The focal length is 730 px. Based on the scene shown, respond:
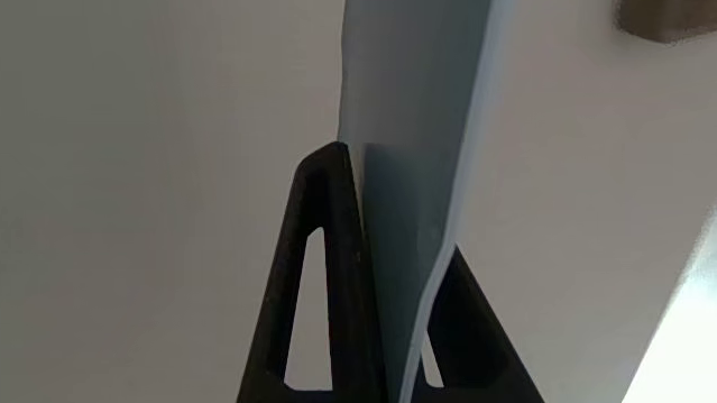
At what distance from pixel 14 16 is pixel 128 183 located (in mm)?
66

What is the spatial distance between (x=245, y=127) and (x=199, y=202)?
32mm

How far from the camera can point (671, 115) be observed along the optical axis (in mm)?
329

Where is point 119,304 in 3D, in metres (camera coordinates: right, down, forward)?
(-0.087, 0.038, 0.260)

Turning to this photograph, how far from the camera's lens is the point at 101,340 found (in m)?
0.268

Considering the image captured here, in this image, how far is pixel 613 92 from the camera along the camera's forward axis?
30.0 centimetres

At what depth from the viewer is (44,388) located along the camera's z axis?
0.270m

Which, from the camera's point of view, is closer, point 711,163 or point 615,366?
point 711,163

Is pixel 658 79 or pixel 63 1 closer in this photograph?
pixel 63 1

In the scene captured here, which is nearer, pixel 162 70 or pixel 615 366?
pixel 162 70

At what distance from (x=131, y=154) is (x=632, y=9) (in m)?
0.180

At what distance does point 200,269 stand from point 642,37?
18.7cm

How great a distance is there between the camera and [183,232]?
0.248 metres

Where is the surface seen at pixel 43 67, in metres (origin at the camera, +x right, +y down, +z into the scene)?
(-0.083, -0.035, 0.186)

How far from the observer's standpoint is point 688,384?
1177mm

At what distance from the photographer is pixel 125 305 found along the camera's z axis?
26.1 centimetres

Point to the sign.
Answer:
[423,42]

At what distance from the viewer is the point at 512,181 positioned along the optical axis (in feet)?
1.017
